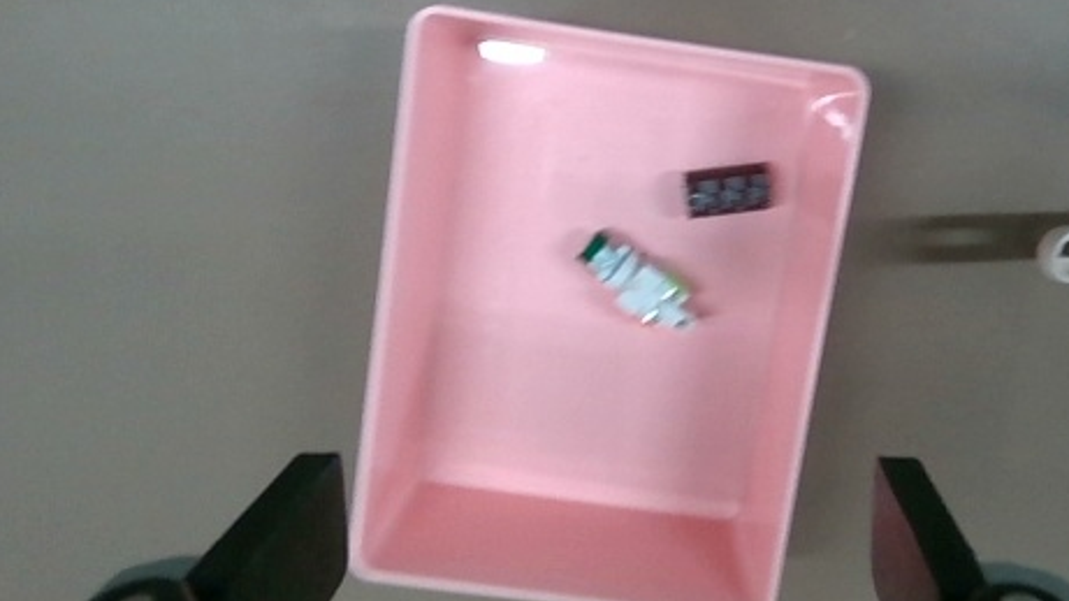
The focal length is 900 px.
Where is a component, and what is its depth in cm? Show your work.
Position in the image: (638, 279)
Edges: (585, 248), (692, 322)
Span in pixels = √((692 - 585)² + (322 - 248)²) = 130 px
Physical span ≈ 8.3 cm
Distance = focal length × physical span / span in pixels = 900 × 8.3 / 130 = 57.5 cm
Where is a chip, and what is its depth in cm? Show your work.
Position in the image: (724, 189)
Edges: (684, 195), (774, 185)
Span in pixels = √((774 - 684)² + (195 - 185)²) = 91 px
Physical span ≈ 5.6 cm
Distance = focal length × physical span / span in pixels = 900 × 5.6 / 91 = 55.4 cm
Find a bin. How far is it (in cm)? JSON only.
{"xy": [495, 416], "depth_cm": 59.3}
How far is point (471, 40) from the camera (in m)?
0.552
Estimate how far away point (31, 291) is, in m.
0.572
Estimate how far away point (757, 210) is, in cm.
56.6
